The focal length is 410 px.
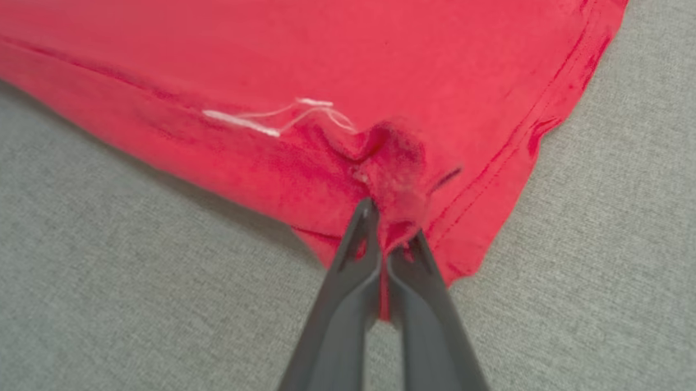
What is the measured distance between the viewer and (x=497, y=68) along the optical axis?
19.6cm

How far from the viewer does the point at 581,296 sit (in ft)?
0.52

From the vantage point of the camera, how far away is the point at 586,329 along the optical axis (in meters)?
0.15

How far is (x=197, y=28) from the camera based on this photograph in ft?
0.75

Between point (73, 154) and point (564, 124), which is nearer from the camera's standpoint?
point (564, 124)

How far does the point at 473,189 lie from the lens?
0.552 ft

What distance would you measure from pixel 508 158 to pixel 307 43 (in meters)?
0.12

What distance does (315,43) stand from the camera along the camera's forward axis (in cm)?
21.4

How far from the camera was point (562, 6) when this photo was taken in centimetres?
21.3

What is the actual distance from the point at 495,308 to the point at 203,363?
0.12 m

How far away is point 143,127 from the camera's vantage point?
0.659ft

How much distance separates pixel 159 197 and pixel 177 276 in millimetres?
41

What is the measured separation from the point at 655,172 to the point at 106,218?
256mm

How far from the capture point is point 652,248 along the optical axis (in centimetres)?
16.2

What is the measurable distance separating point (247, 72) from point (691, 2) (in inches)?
10.77

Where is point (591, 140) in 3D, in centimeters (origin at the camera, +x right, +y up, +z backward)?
(11.6, 2.6, -18.6)

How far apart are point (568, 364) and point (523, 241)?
0.05 metres

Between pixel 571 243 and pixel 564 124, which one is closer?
pixel 571 243

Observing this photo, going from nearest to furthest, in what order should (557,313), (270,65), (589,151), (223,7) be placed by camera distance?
(557,313) < (589,151) < (270,65) < (223,7)

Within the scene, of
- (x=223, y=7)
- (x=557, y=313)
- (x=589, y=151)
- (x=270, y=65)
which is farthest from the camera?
(x=223, y=7)

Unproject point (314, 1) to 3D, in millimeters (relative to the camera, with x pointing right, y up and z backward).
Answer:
(-20, 114, -231)

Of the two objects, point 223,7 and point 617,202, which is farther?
point 223,7

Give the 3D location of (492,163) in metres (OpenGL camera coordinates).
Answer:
(0.063, 0.014, -0.174)
